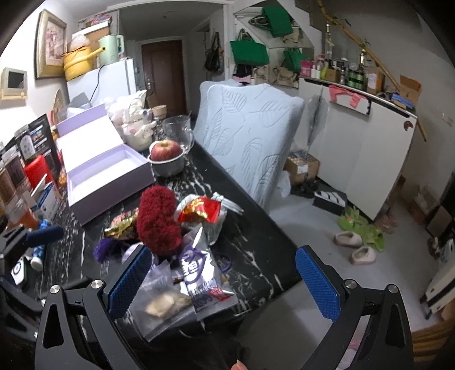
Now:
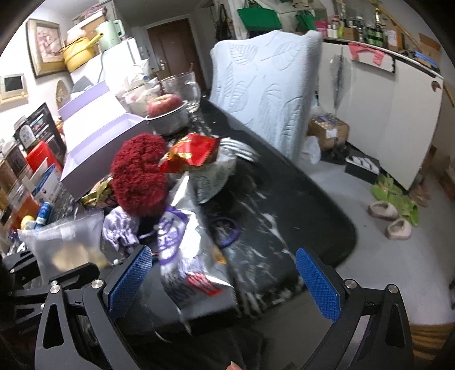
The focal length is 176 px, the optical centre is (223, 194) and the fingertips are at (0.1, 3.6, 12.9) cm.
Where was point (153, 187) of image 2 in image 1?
[176, 236]
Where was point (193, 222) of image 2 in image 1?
[209, 258]
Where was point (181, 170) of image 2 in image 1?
[193, 221]
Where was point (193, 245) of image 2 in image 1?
[209, 272]
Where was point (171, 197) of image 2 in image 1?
[188, 240]
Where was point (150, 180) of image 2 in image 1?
[173, 232]
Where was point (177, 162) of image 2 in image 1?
[191, 216]
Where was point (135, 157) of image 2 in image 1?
[159, 212]
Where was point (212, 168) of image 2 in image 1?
[215, 221]
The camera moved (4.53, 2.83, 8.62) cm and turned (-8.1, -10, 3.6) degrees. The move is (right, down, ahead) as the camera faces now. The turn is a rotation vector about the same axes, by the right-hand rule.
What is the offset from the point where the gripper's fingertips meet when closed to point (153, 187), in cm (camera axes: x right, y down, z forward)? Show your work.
Same point in image 1: (176, 236)
Lens distortion: small
With the camera's turn undone = (176, 236) rotated by (8.1, 10, -3.6) degrees = (210, 211)
Parallax in x = 210 − 153 = 57 px
Pixels from centre = 210 − 223 = -13 px
Depth = (focal length × move right − pixels from centre × move ahead) ÷ parallax = (176 × 4.53 − (-13) × 8.62) ÷ 57 = (797.28 − (-112.06)) ÷ 57 = 909.34 ÷ 57 = 16.0 cm
Right of the camera ≈ -6.7 cm
Down from the camera ≈ -0.7 cm
Offset = (right, down, depth) − fingertips = (-6.7, -0.7, 16.0) − (0.1, 3.6, 12.9) = (-6.8, -4.3, 3.1) cm
Between the fingers? no
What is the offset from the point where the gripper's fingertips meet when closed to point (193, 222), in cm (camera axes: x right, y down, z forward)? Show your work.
Same point in image 1: (209, 258)
Lens distortion: small
With the camera's turn undone = (209, 258) rotated by (8.1, 10, -3.6) degrees = (243, 231)
Parallax in x = 243 − 193 = 50 px
Pixels from centre = 243 − 223 = 20 px
Depth = (focal length × move right − pixels from centre × move ahead) ÷ parallax = (176 × 4.53 − 20 × 8.62) ÷ 50 = (797.28 − 172.4) ÷ 50 = 624.88 ÷ 50 = 12.5 cm
Right of the camera = (x − centre x) × depth ÷ focal length = (193 − 223) × 12.5 ÷ 176 = -2.1 cm
Down from the camera = (y − centre y) × depth ÷ focal length = (222 − 194) × 12.5 ÷ 176 = 2.0 cm
Offset = (right, down, depth) − fingertips = (-2.1, 2.0, 12.5) − (0.1, 3.6, 12.9) = (-2.2, -1.6, -0.4) cm
Between the fingers? maybe
